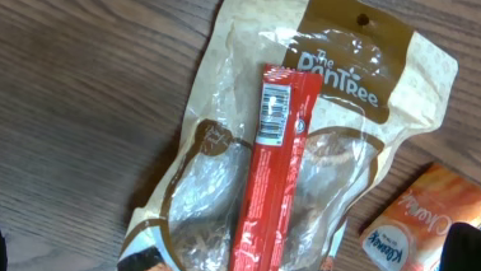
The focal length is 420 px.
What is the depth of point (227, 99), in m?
0.238
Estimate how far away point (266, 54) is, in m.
0.228
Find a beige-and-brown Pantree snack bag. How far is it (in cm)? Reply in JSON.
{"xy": [293, 24], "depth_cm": 23.0}
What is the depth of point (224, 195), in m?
0.243
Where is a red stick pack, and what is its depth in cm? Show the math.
Pixel: (289, 94)
Opposite edges: (244, 196), (292, 204)
Size in pixels = √((292 - 244)² + (204 - 196)²) = 49 px
Real size ≈ 2.8 cm
Distance from the camera = focal length · real size / size in pixels = 420 · 2.8 / 49 = 24.0 cm
